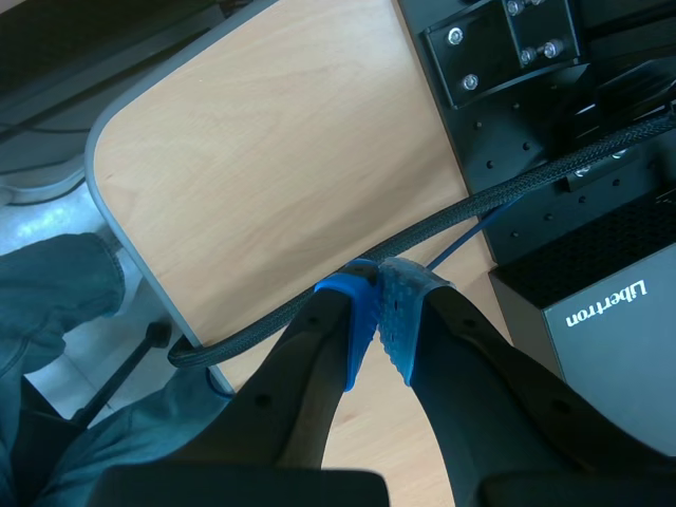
Q1. Depth of point [503, 250] from the viewer?
A1. Approx. 32.5 cm

Q2. Could you figure out which of point [133, 160] and point [102, 326] is farther away?
A2. Point [102, 326]

Q3. Based on this photo, what's the distance between point [645, 255] and point [102, 326]?
A3. Approx. 109.2 cm

Q4. Let me know the depth of point [507, 76].
A4. Approx. 27.2 cm

Q5. how far away is point [494, 304] from the camera in this shot
A5. Approx. 34.6 cm

Q6. depth from camera for point [437, 104]
A6. Approx. 28.8 cm

Q7. Can you measure point [503, 250] to point [507, 76]?
A7. Approx. 12.7 cm

Q8. How far away does point [645, 255] sit from the point where this was shot?
A8. Approx. 26.8 cm

